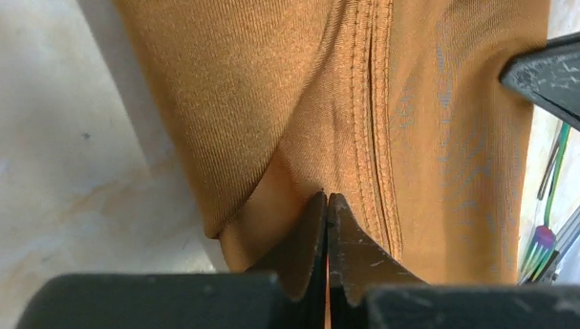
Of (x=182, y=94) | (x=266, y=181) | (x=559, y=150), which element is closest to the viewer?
(x=182, y=94)

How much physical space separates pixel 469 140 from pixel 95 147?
0.164 meters

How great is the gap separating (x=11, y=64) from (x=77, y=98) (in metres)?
0.013

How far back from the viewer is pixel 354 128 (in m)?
0.148

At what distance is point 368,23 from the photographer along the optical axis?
13.5 cm

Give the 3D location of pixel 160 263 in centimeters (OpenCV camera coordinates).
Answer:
(-3.6, 2.8, 12.0)

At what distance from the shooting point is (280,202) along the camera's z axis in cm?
12.8

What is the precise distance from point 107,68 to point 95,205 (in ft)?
0.107

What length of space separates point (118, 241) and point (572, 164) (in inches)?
18.62

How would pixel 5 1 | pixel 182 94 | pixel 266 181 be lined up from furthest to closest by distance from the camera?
pixel 266 181
pixel 182 94
pixel 5 1

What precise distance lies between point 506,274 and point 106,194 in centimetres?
21.1

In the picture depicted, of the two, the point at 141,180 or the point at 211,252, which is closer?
the point at 141,180

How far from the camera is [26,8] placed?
80 mm

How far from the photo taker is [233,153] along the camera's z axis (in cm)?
11.1

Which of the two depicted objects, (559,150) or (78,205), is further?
(559,150)

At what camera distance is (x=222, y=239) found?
0.404ft

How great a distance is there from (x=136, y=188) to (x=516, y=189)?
181mm

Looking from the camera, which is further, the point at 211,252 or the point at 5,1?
the point at 211,252

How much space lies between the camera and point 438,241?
0.218 meters

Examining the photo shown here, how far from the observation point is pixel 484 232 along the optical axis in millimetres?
212

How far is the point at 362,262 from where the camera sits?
85mm

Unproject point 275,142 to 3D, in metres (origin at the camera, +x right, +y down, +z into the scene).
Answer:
(-0.004, -0.006, 0.119)

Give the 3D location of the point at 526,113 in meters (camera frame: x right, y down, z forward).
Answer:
(0.113, -0.024, 0.187)
